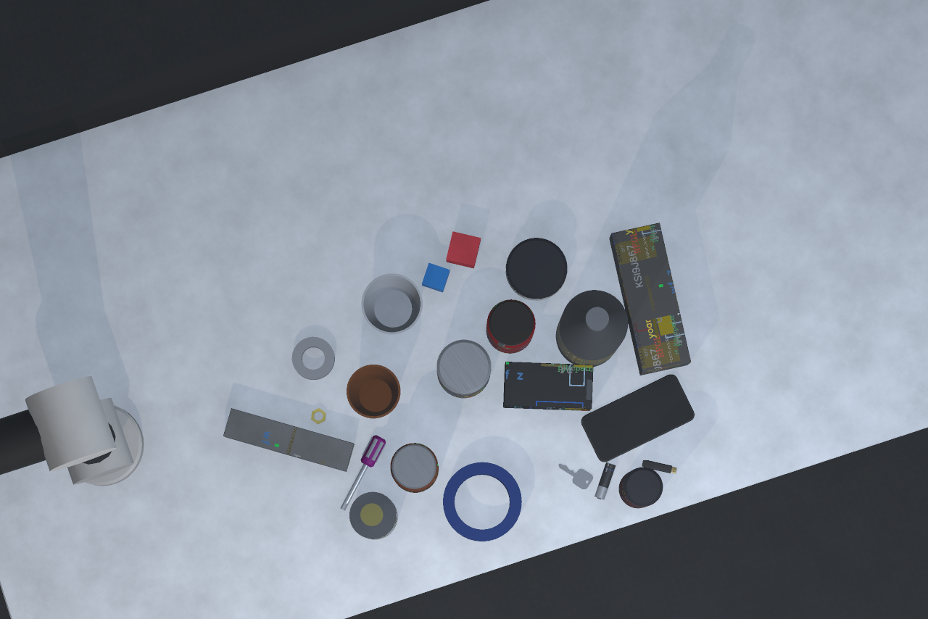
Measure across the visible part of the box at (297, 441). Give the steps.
Real size ≈ 17.6 cm
Opposite edges: (227, 422), (350, 457)
Size in the image = √((350 - 227)² + (457 - 422)²) = 128 px
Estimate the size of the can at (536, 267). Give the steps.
Real size ≈ 8.6 cm
Opposite edges: (536, 238), (536, 300)
Size in the image = 300 - 238 = 62 px
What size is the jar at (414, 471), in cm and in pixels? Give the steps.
Real size ≈ 6.6 cm
Opposite edges: (414, 443), (414, 492)
Size in the image = 492 - 443 = 49 px
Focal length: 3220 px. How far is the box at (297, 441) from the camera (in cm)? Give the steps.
Depth = focal length × real size / size in the image = 3220 × 17.6 / 128 = 442.8 cm
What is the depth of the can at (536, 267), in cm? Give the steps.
Depth = focal length × real size / size in the image = 3220 × 8.6 / 62 = 446.6 cm
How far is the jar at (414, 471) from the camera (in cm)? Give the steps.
Depth = focal length × real size / size in the image = 3220 × 6.6 / 49 = 433.7 cm
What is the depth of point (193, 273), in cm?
446.8
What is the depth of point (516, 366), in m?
4.383
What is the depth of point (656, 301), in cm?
439.7
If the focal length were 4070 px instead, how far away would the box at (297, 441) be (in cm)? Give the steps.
Depth = focal length × real size / size in the image = 4070 × 17.6 / 128 = 559.6 cm
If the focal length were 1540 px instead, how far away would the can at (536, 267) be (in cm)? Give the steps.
Depth = focal length × real size / size in the image = 1540 × 8.6 / 62 = 213.6 cm
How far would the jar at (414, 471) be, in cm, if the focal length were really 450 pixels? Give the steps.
Depth = focal length × real size / size in the image = 450 × 6.6 / 49 = 60.6 cm
